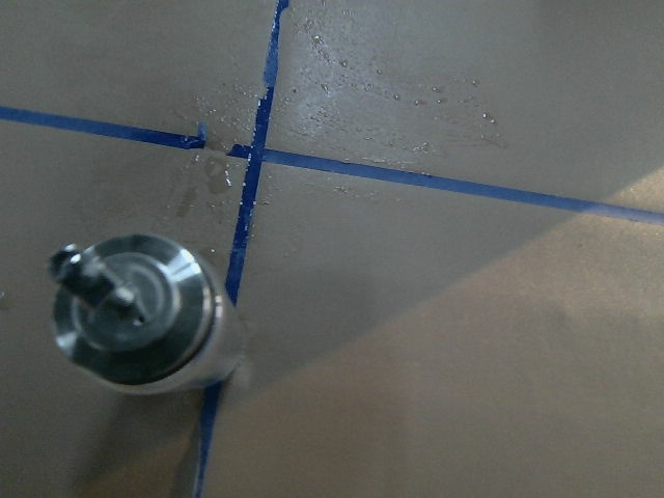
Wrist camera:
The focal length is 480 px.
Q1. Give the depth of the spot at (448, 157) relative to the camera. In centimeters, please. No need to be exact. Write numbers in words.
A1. Thirty-eight centimetres

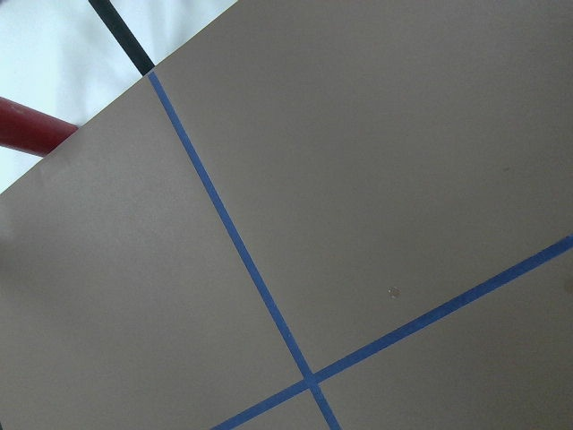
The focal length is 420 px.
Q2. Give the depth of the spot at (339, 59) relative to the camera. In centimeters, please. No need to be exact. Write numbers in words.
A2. Forty-three centimetres

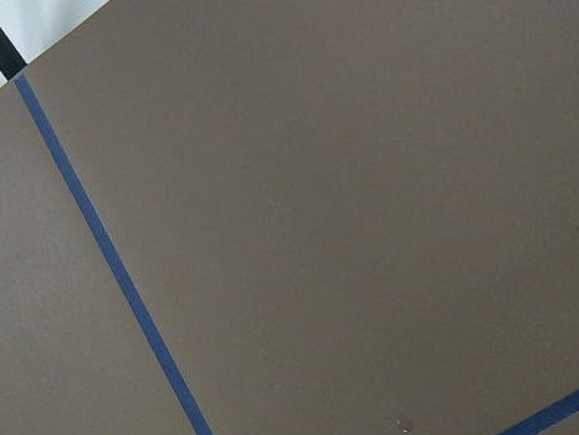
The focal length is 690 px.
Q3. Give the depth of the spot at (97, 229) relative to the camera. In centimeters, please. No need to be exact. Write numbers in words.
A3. Forty-eight centimetres

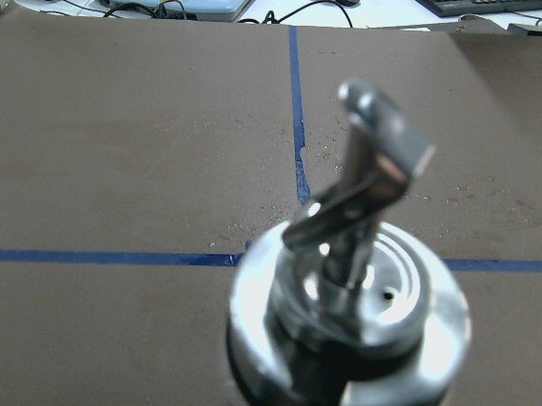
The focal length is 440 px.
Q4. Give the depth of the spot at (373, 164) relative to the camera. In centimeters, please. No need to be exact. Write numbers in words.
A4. Thirteen centimetres

